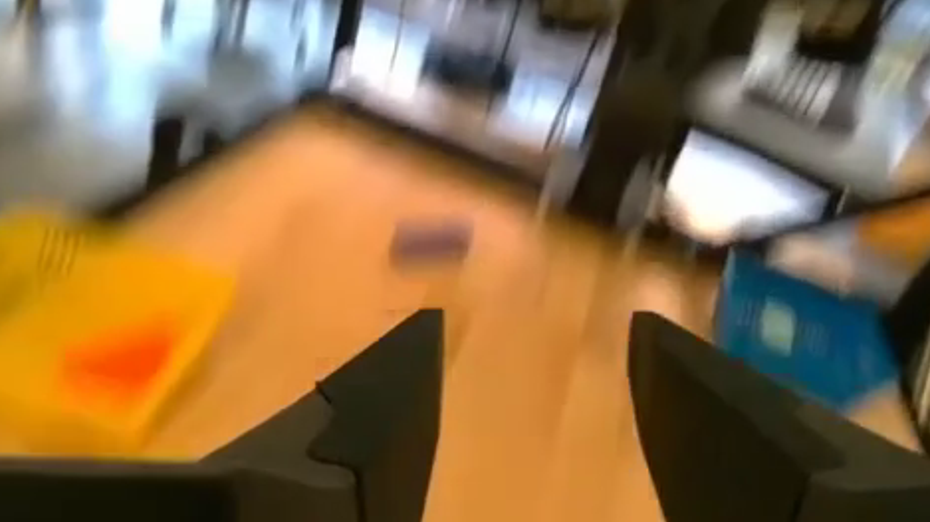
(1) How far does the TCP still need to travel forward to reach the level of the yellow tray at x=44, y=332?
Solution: 11.0 inches
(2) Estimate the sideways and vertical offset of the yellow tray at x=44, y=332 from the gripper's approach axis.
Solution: 11.9 inches to the left, 6.1 inches down
